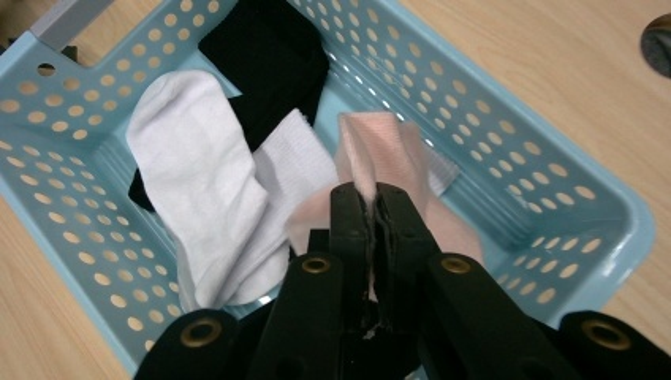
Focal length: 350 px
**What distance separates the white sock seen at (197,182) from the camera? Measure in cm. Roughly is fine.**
Approximately 23 centimeters.

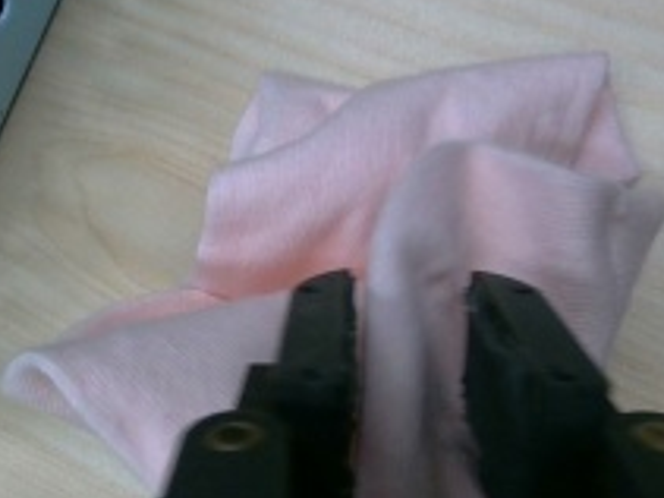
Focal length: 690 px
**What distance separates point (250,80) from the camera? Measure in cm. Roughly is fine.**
Approximately 18 centimeters.

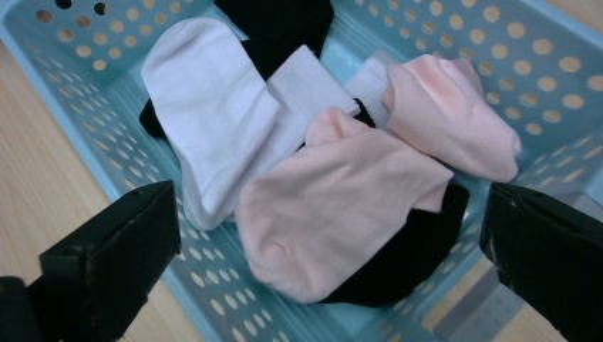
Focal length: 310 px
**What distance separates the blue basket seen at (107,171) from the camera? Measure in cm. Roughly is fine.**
Approximately 14 centimeters.

